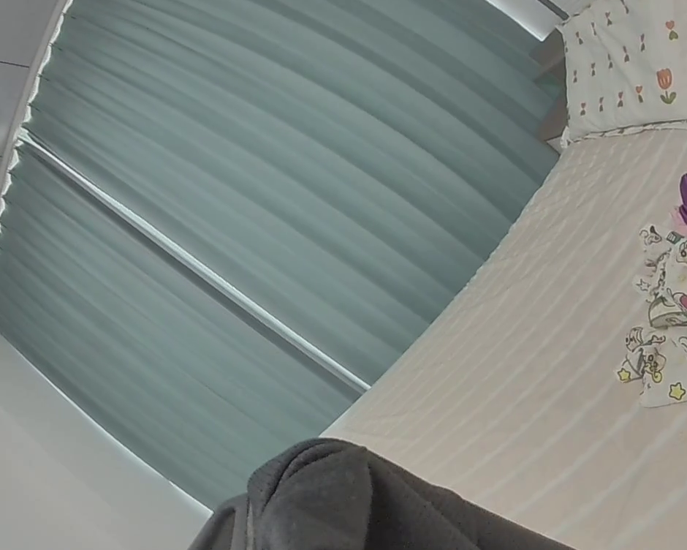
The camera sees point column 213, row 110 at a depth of 1.66 m.
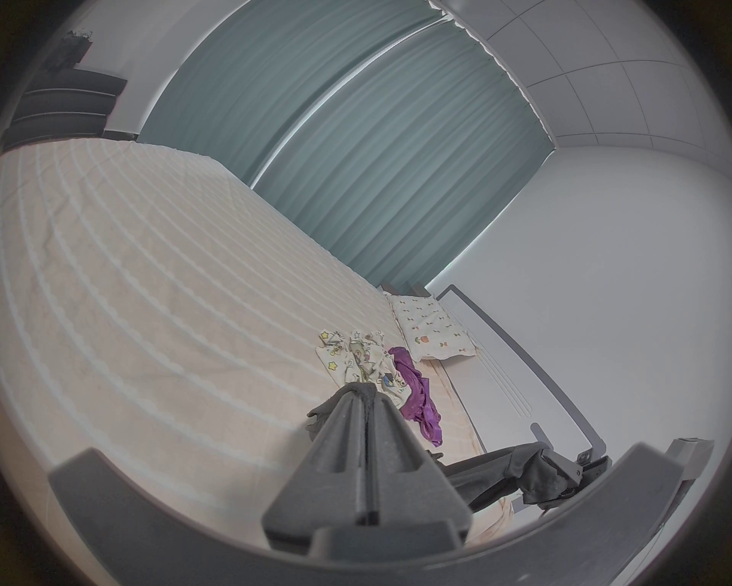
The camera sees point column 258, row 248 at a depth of 0.66 m.
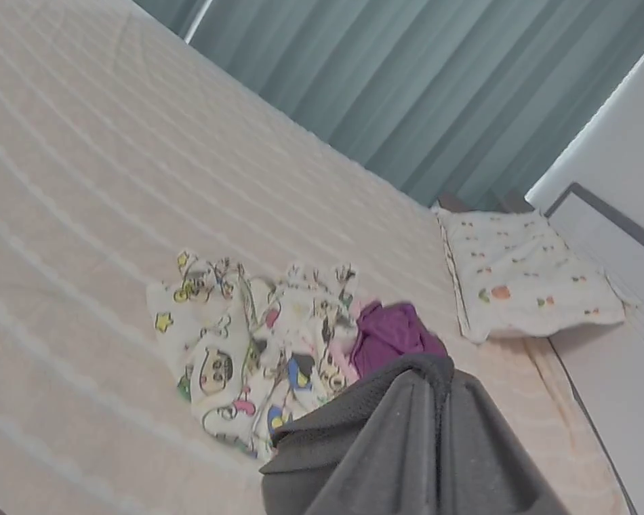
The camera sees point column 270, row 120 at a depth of 1.10 m.
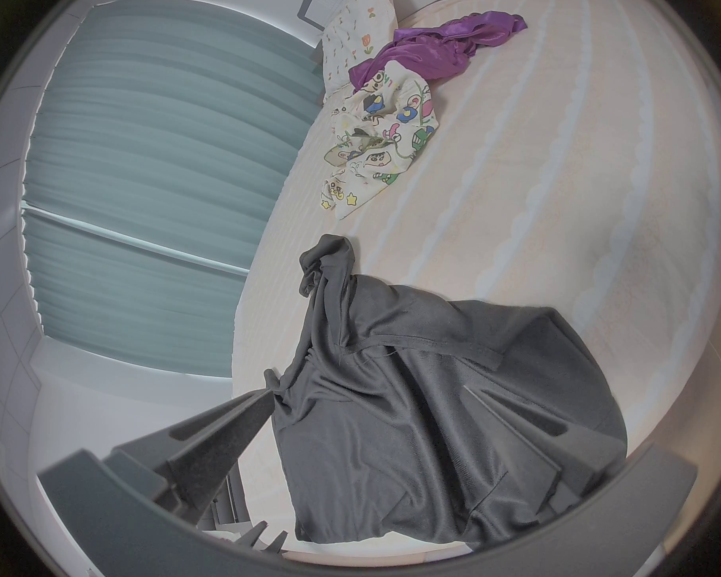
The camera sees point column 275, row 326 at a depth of 0.55 m.
